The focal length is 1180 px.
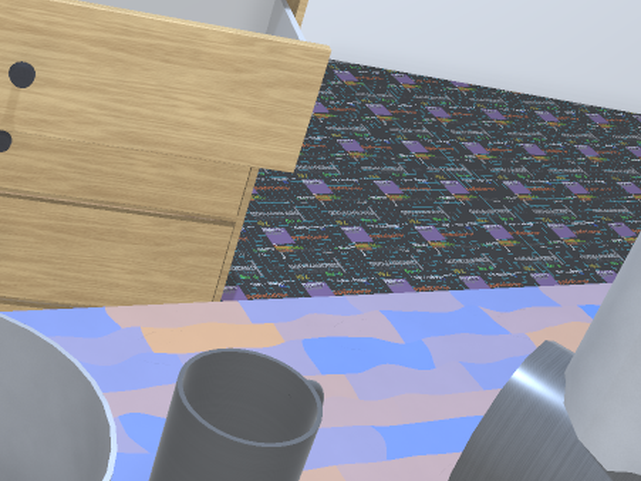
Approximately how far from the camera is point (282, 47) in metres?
1.29

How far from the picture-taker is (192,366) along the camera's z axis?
2.202 feet

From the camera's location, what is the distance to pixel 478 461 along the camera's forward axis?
577 mm

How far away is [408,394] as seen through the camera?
2.881 ft

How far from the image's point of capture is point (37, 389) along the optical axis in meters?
0.64

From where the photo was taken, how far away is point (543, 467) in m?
0.56

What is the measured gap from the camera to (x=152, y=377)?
807 mm
